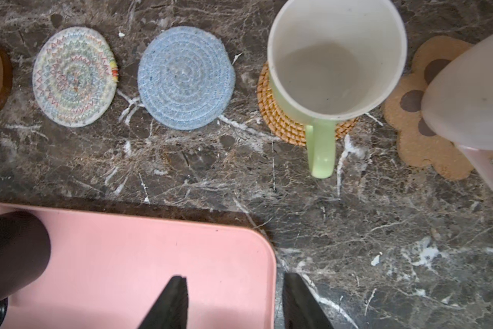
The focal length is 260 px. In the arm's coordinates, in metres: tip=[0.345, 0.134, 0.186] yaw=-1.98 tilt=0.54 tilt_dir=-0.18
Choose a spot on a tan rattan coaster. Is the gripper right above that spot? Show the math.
Tan rattan coaster: at (287, 130)
Going straight down, the gripper lands at: (258, 206)
Offset right in the picture ≈ 0.030 m
Offset up in the picture ≈ 0.074 m
Picture right, in the arm's axes = (cos(yaw), sin(yaw)) = (cos(-1.98), sin(-1.98)) = (-0.398, -0.917)
Picture up, in the arm's axes = (-sin(yaw), cos(yaw)) = (0.917, -0.398)
Move = offset right · picture right + offset up · picture up = 0.030 · (-0.398, -0.917) + 0.074 · (0.917, -0.398) = (0.056, -0.057) m
Goal = tip + move = (0.345, 0.134) + (0.056, -0.057) = (0.401, 0.077) m
Length of the move = √(0.056² + (-0.057)²) = 0.080 m
Lined up (within 0.02 m)? 0.080 ≥ 0.02, so no
